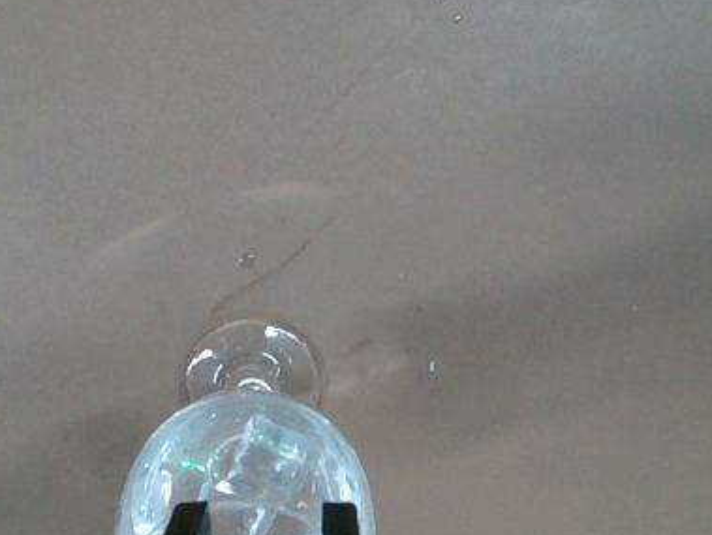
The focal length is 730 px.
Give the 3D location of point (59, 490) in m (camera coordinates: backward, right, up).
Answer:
(-0.355, -0.150, -0.113)

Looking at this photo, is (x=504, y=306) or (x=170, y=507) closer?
(x=170, y=507)

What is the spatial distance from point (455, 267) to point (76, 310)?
0.612 feet

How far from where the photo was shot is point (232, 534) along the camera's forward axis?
169 mm

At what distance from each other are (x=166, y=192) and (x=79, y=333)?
8.1cm

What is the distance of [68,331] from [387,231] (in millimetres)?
163

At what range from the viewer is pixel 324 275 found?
0.356 metres

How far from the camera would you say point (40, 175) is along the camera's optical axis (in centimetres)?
33.4

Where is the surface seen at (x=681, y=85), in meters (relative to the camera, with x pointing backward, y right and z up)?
(-0.364, 0.158, 0.089)

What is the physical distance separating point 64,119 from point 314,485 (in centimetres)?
23.1

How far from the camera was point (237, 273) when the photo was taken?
35.1 cm

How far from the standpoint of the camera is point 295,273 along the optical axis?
0.355 metres

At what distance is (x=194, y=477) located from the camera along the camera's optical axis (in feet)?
0.609

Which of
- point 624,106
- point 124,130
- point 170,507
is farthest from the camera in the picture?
point 624,106

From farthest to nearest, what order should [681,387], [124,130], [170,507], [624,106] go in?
[681,387], [624,106], [124,130], [170,507]

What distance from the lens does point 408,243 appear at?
0.359m

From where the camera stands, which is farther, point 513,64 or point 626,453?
point 626,453

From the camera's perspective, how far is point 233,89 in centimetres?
33.9

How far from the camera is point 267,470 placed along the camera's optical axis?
186 millimetres

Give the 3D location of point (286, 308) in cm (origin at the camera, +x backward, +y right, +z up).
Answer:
(-35.6, -3.5, -2.0)

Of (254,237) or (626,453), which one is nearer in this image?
(254,237)

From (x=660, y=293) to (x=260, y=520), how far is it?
0.275 meters

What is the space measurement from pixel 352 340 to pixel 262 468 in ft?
0.584
